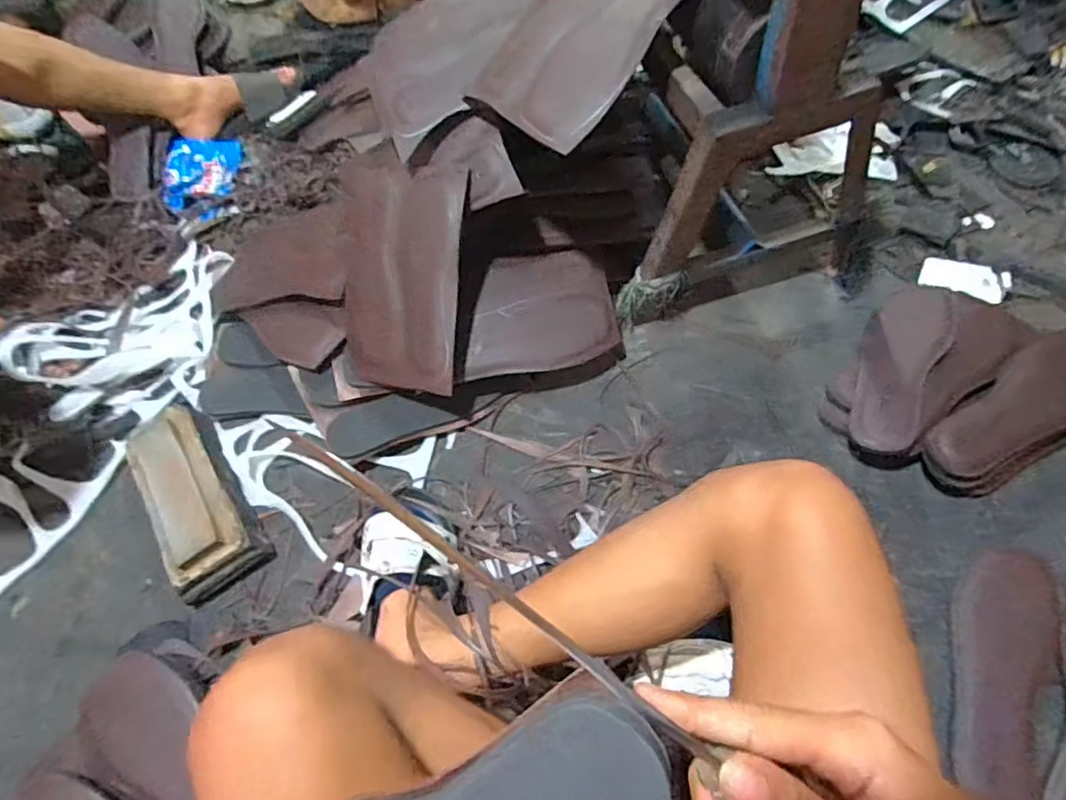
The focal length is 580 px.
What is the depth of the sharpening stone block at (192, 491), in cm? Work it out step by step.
Edges: (153, 417), (235, 582)
Actual size ~ 22.5 cm
Size in the image = sqrt((235 - 153)**2 + (582 - 417)**2) = 184 px
Distance = focal length * actual size / size in the image = 580 * 22.5 / 184 = 70.9 cm
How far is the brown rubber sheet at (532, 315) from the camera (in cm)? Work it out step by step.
Edges: (469, 336), (621, 336)
Actual size ~ 19.7 cm
Size in the image = 621 - 469 = 152 px
Distance = focal length * actual size / size in the image = 580 * 19.7 / 152 = 75.2 cm
